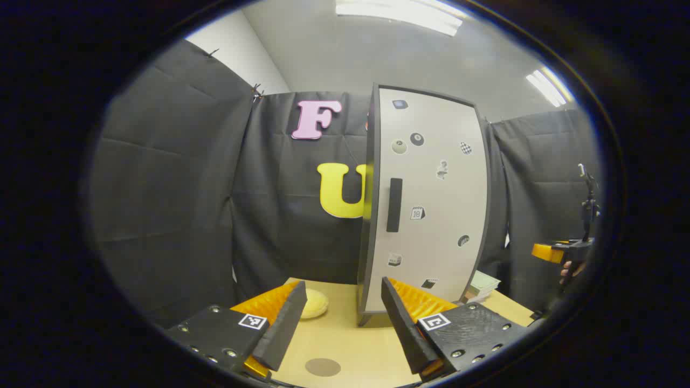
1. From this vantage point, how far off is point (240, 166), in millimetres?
883 mm
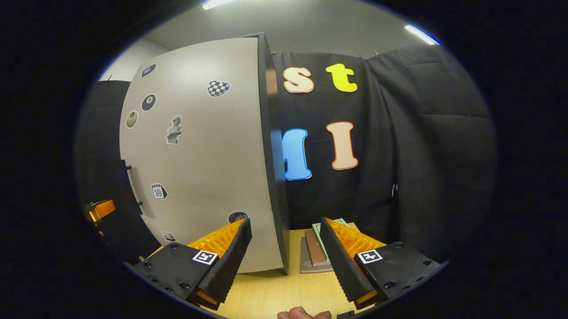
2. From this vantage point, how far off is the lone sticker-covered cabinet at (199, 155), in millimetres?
257 mm
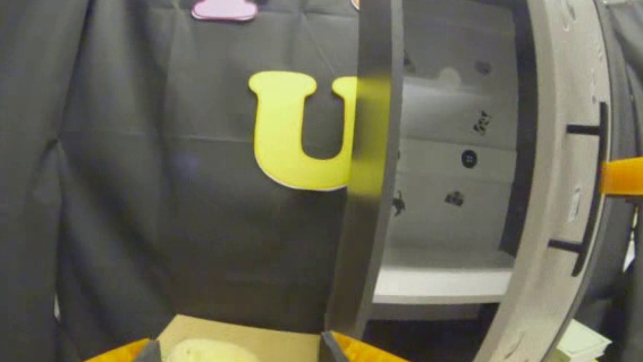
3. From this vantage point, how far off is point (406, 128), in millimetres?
753 mm
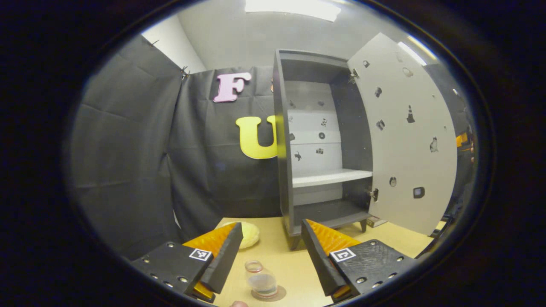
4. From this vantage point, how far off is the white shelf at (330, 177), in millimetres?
496 mm
